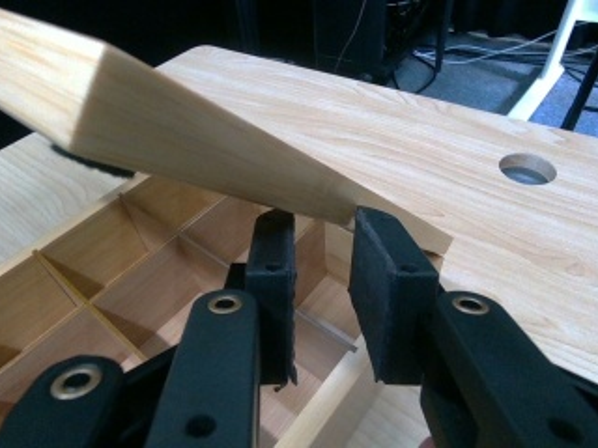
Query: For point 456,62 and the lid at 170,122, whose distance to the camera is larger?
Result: point 456,62
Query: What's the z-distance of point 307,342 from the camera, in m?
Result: about 0.238 metres
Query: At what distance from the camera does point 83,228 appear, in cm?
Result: about 28.6 centimetres
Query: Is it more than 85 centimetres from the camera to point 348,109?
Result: no
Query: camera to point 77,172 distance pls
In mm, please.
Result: about 452 millimetres
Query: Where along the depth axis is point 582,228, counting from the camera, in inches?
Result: about 13.4 inches
